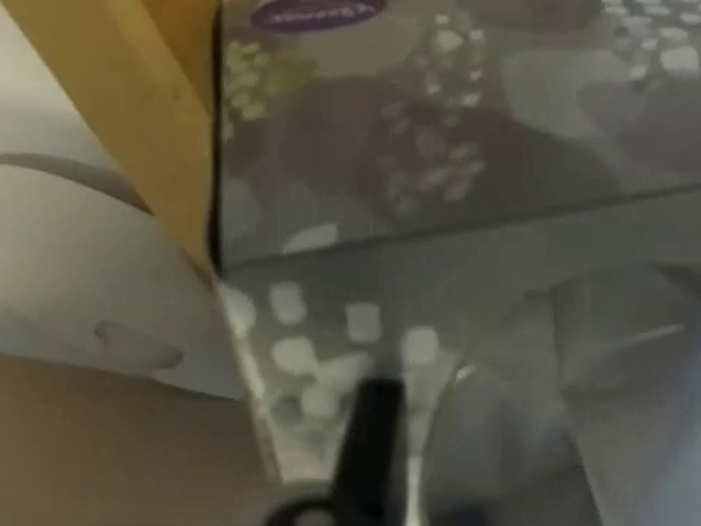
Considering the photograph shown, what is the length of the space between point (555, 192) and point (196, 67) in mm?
140

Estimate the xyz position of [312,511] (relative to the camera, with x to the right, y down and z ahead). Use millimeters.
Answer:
(-4, 28, 116)

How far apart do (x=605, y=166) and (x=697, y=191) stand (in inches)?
0.62

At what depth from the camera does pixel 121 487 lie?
311 millimetres

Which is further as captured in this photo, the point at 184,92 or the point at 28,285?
the point at 28,285

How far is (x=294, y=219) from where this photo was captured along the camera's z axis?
0.154 metres

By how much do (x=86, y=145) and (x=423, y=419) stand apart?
0.594 ft

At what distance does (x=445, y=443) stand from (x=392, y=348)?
19 millimetres

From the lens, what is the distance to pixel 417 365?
15.6 cm

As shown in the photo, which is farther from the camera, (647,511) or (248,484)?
(248,484)

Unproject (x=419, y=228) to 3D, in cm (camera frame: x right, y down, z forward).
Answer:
(1.0, -0.5, 14.8)

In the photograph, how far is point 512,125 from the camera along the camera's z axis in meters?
0.174

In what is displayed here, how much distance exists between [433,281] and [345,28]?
0.319ft

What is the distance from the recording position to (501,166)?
0.161 metres

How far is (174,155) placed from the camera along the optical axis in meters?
0.283

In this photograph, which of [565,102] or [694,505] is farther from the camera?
[565,102]

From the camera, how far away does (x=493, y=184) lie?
156 millimetres

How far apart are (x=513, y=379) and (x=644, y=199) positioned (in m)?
0.035

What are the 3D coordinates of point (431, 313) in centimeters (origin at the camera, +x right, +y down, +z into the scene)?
(1.2, 0.8, 15.2)

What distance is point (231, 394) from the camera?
0.360m

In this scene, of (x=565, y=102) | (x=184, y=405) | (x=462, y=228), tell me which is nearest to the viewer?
(x=462, y=228)

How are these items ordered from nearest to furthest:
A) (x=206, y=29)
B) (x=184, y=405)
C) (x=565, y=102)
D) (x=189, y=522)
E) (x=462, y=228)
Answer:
(x=462, y=228)
(x=565, y=102)
(x=206, y=29)
(x=189, y=522)
(x=184, y=405)

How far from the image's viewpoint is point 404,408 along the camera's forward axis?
154mm
